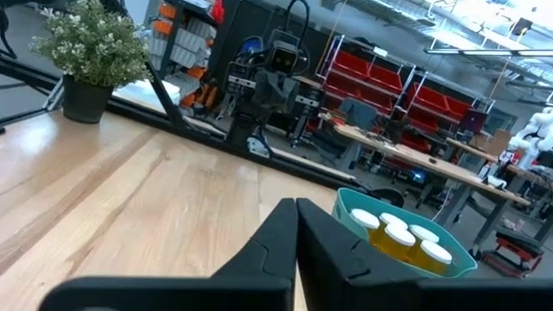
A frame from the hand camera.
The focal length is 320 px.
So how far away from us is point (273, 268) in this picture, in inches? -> Estimated at 2.4 inches.
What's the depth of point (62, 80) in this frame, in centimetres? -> Somewhere near 59.4 centimetres.
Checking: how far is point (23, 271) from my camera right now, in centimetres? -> Somewhere near 26.4 centimetres.
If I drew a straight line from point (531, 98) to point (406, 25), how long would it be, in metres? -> Somewhere around 2.129 metres.
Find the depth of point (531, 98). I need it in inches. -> The depth is 193.3 inches.
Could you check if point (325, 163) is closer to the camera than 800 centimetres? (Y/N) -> Y
